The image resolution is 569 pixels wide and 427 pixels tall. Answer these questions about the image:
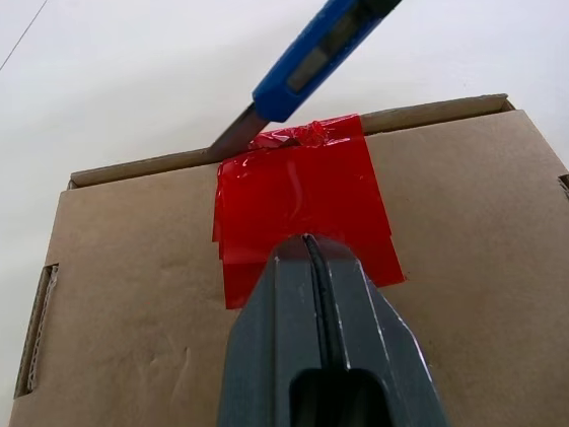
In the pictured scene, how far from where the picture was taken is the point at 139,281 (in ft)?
0.350

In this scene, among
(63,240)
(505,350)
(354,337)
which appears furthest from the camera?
(63,240)

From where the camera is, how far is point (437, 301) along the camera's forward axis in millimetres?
98

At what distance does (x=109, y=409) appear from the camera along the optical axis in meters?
0.087

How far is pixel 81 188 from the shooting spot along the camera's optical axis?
0.128 meters

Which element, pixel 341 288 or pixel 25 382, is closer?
pixel 341 288

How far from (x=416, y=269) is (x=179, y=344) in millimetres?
62

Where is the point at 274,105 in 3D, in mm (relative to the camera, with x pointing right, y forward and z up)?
(-3, 121, 32)

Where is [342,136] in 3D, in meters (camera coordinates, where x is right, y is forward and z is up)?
(0.017, 0.124, 0.024)

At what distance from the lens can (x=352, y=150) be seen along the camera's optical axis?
0.121m

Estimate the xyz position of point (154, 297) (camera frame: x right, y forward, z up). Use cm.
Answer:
(-3.4, 10.3, -2.2)

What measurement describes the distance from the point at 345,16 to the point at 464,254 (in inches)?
2.68

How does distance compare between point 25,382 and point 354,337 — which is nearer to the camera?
point 354,337

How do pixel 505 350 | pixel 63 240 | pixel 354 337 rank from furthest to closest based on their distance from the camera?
pixel 63 240, pixel 505 350, pixel 354 337

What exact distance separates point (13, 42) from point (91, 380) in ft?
1.006

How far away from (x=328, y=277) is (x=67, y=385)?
0.069 meters

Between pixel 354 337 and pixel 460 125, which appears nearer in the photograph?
pixel 354 337

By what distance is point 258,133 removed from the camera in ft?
0.409

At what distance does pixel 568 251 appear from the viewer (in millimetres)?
102

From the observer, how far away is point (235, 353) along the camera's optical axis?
60mm

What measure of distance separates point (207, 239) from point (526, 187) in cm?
9.2

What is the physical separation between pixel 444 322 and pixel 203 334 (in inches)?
2.26

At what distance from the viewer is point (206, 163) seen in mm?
131
